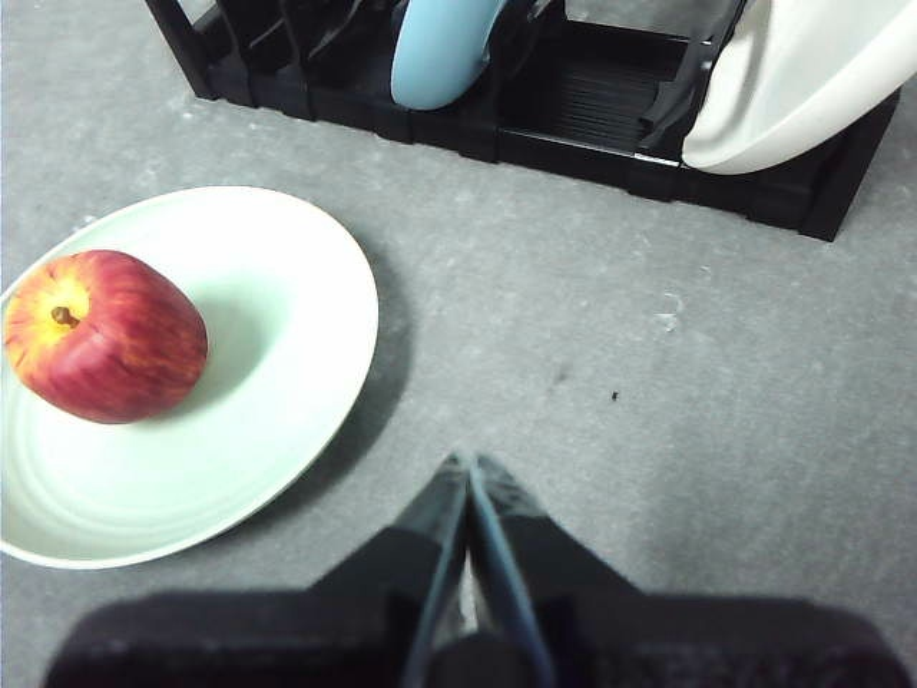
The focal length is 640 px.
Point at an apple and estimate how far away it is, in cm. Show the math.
Pixel: (105, 334)
Edges: (58, 408), (151, 269)
Span in pixels = √((151 − 58)² + (408 − 269)²) = 167 px
Real span ≈ 6.4 cm
Distance from the camera = focal length × real span ÷ span in pixels = 640 × 6.4 ÷ 167 = 24.5 cm
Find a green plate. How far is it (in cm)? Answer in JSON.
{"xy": [274, 301], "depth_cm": 32.1}
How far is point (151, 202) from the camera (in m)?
0.34
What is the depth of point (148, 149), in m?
0.41
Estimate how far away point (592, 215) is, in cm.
33.7
